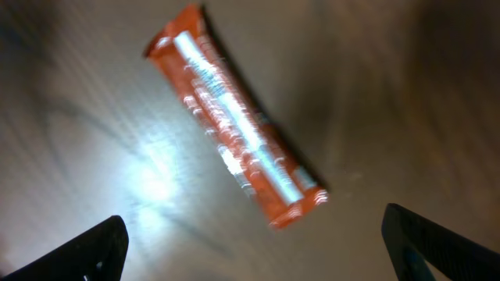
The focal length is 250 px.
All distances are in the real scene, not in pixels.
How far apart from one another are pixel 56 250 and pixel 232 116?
0.444 feet

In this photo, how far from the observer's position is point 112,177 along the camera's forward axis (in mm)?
220

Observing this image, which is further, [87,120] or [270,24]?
[87,120]

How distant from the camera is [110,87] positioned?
0.205m

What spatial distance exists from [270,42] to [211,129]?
8.0 centimetres

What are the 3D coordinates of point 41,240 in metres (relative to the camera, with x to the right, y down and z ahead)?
(-0.195, 0.096, 0.238)

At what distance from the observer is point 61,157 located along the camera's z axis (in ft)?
0.724

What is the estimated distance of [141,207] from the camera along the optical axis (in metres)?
0.223

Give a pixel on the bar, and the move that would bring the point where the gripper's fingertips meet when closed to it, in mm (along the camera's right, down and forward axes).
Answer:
(234,117), offset (-10, -51, 93)

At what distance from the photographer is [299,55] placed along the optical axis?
0.621 ft

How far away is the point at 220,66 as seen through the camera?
184 millimetres

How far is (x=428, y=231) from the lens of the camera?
0.072 metres

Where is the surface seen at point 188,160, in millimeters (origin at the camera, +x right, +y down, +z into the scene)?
(-50, 18, 212)

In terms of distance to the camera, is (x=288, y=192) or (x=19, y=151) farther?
(x=19, y=151)

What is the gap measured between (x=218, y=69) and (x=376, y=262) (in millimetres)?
207

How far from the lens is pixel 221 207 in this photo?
0.217 metres

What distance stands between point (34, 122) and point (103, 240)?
0.200 metres

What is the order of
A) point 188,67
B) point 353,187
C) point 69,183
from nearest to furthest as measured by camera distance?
1. point 188,67
2. point 353,187
3. point 69,183
